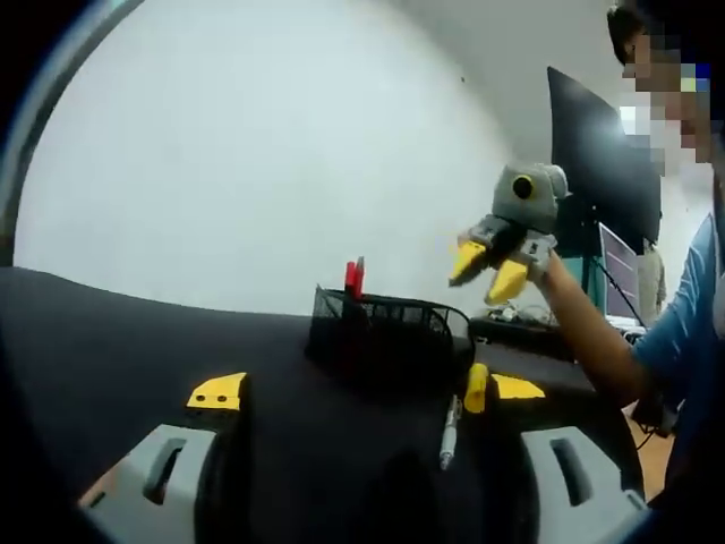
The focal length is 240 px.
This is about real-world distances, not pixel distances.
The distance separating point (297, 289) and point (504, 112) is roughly 81 inches.
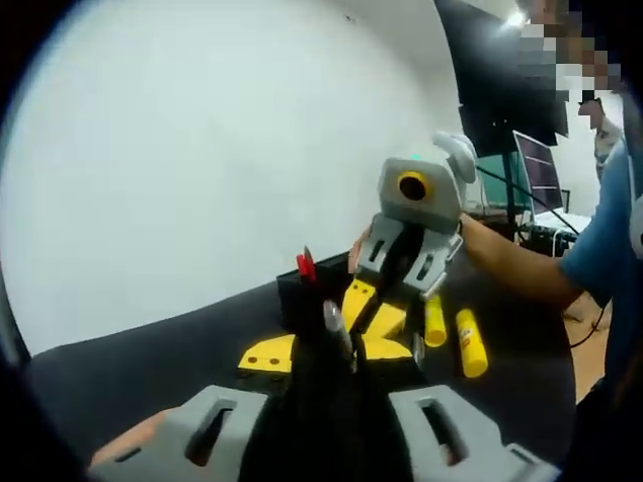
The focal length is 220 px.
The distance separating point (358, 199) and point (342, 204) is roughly 4 inches.
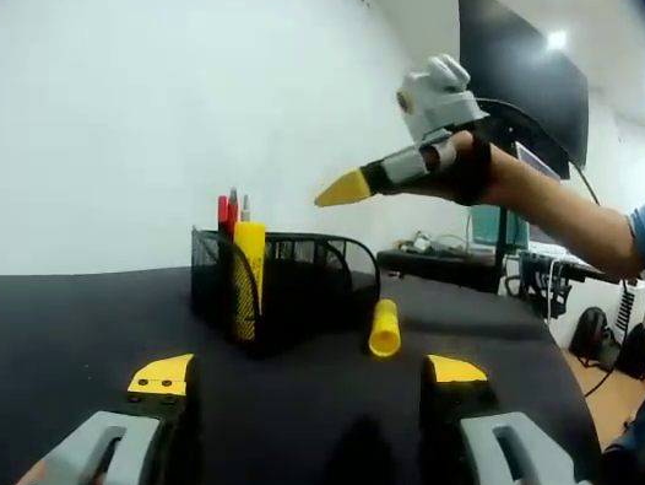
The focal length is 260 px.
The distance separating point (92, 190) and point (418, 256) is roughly 55 inches.
